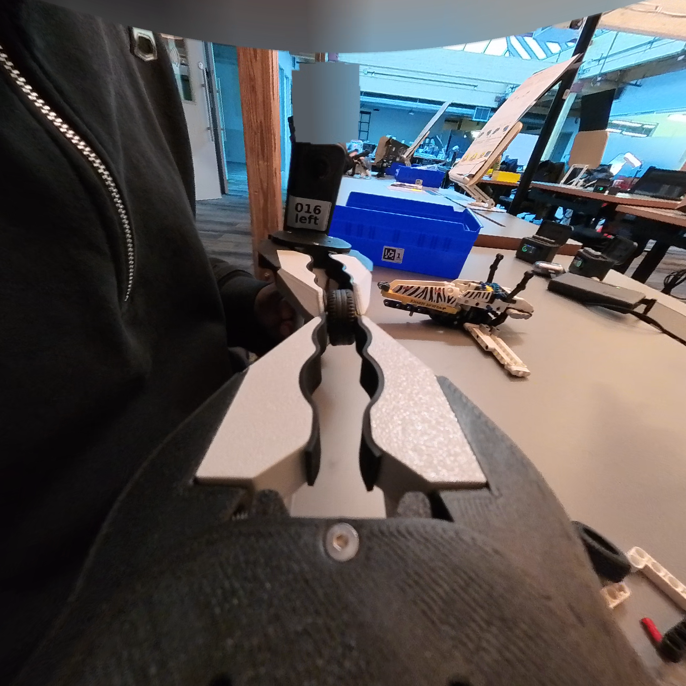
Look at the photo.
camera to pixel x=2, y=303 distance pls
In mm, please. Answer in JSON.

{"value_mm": 111}

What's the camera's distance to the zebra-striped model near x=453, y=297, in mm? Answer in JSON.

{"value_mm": 373}

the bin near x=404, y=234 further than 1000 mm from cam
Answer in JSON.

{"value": false}

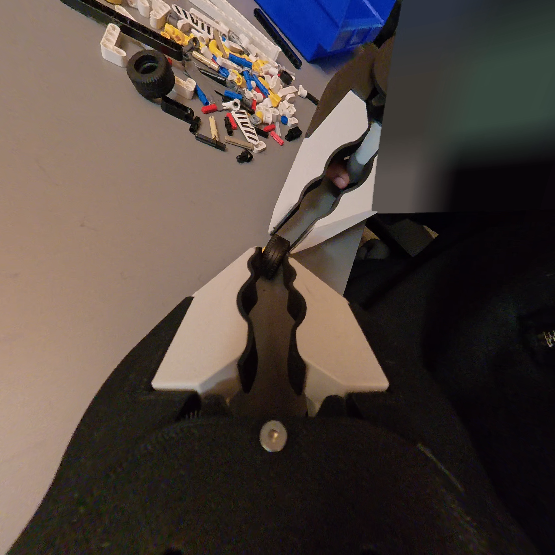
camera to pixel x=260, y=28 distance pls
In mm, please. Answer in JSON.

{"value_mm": 295}

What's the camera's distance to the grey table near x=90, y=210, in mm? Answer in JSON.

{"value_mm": 133}

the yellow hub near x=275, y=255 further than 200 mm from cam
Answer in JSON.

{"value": false}

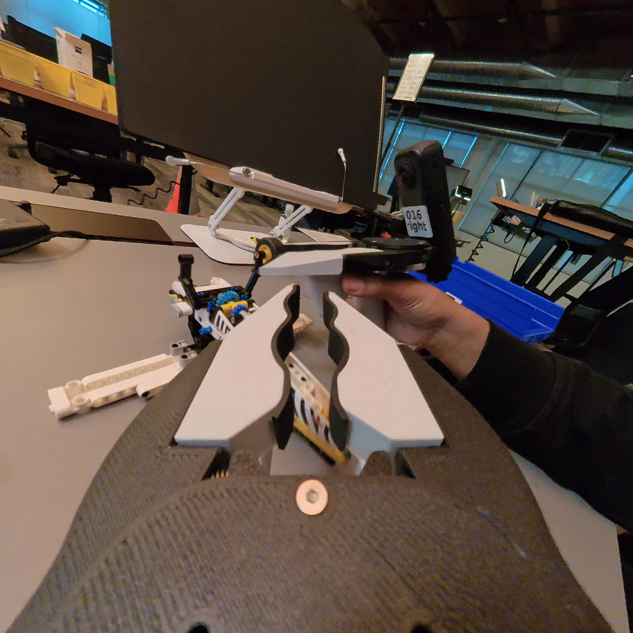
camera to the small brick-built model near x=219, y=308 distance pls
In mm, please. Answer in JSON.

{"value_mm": 212}

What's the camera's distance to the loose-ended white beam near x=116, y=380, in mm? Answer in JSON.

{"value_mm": 192}

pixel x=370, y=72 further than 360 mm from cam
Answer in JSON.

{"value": true}

